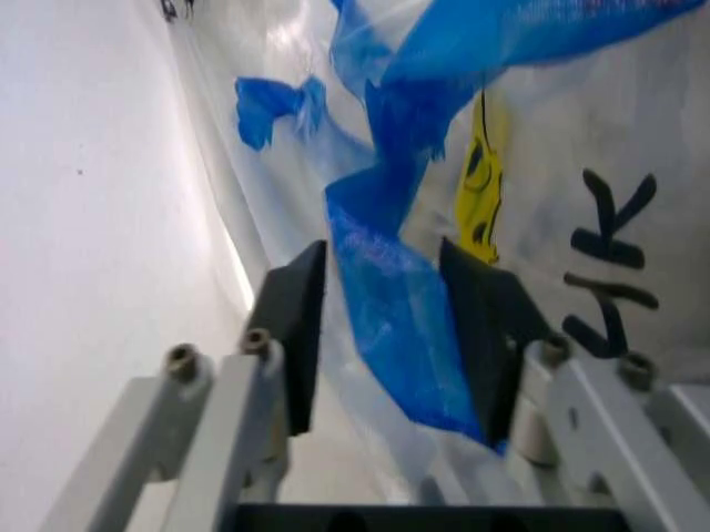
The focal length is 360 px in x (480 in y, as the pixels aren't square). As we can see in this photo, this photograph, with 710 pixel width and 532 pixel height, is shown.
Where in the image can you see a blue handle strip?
[388,321]

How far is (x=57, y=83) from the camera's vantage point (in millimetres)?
230

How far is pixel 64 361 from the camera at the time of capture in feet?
0.810

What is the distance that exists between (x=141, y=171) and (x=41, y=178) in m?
0.057

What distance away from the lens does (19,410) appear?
9.36 inches

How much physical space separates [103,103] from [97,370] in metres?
0.142

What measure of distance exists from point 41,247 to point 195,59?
139mm

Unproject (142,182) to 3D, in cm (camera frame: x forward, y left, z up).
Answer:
(25.9, 15.3, 4.7)

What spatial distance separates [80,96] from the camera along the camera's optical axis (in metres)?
0.236

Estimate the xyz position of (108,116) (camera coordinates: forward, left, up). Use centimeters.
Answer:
(24.5, 16.9, 7.9)

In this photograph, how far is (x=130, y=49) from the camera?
0.811 feet

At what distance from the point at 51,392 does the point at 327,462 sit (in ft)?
0.756

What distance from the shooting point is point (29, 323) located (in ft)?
0.772

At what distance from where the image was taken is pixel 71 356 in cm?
24.8

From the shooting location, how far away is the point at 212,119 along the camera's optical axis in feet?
0.828
